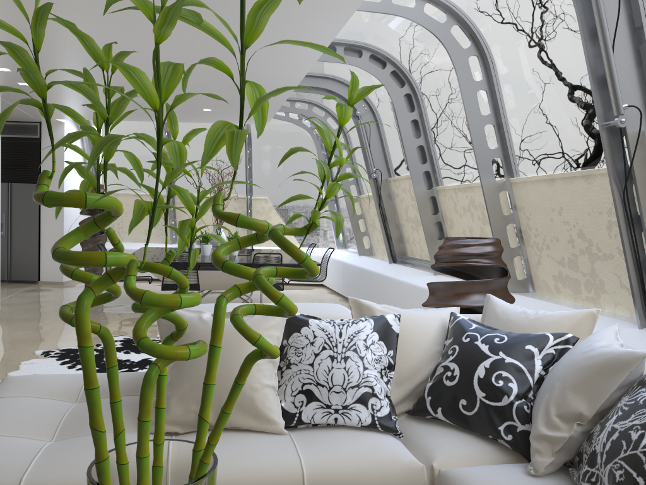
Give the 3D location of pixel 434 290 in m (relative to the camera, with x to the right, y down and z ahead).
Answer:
(0.82, 0.35, 4.10)

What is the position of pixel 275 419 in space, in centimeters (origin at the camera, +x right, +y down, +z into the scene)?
(-19, 70, 222)

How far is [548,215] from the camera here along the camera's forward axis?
4452 millimetres

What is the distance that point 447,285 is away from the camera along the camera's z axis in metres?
3.98

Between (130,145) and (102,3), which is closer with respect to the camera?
(102,3)

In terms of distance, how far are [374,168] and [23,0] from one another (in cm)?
465

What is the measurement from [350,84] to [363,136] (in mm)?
6942

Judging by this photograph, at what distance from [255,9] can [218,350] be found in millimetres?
554

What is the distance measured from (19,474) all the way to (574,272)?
390 centimetres

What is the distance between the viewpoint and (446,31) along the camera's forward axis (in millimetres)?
4701

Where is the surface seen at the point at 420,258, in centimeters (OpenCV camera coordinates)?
(129, 21, 743)

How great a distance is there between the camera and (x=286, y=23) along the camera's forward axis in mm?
4518

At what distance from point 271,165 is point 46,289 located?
4572mm

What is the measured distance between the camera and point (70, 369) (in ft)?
15.4

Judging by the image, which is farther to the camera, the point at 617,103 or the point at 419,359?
the point at 617,103

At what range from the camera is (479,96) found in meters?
5.08

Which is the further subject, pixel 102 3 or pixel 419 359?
pixel 102 3

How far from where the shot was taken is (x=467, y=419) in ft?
7.41

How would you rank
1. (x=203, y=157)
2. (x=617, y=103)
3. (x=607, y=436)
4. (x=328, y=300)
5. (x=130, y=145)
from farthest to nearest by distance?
1. (x=130, y=145)
2. (x=328, y=300)
3. (x=617, y=103)
4. (x=607, y=436)
5. (x=203, y=157)

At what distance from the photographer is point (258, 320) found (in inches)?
94.4

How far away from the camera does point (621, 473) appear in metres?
1.57

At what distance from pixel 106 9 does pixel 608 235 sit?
382 centimetres

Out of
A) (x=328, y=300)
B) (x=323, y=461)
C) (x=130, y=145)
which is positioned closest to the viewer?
(x=323, y=461)
